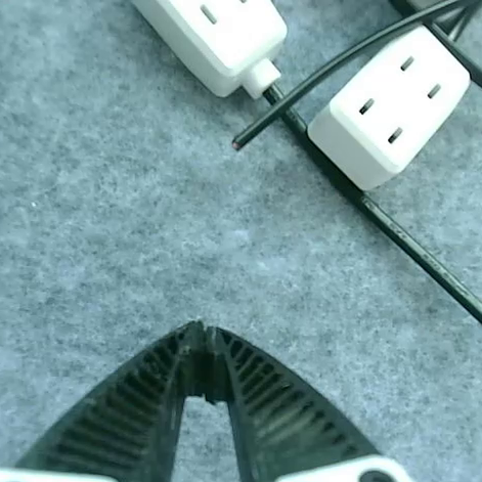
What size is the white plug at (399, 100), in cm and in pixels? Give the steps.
Real span ≈ 5.0 cm
Edges: (338, 165), (448, 51)
Span in the image = sqrt((448 - 338)^2 + (165 - 51)^2) = 158 px
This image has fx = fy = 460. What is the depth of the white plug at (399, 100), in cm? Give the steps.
Distance from the camera = focal length * real span / span in the image = 460 * 5.0 / 158 = 14.6 cm
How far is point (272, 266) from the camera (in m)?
0.147
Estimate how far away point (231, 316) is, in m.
0.143
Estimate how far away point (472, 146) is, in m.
0.163
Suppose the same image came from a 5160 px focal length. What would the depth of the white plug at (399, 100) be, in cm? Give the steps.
Distance from the camera = focal length * real span / span in the image = 5160 * 5.0 / 158 = 163.3 cm
